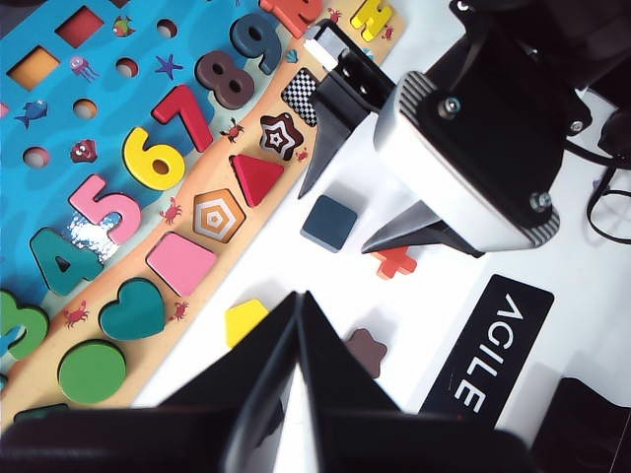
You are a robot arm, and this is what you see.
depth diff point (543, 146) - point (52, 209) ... -10 centimeters
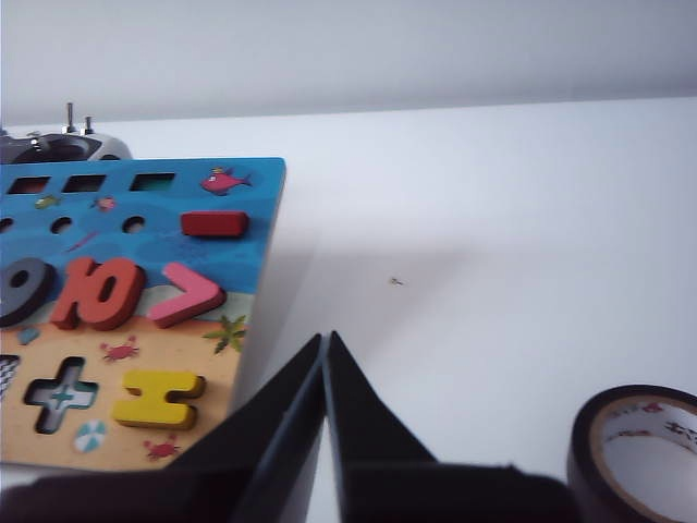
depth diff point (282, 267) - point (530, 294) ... 5 centimeters
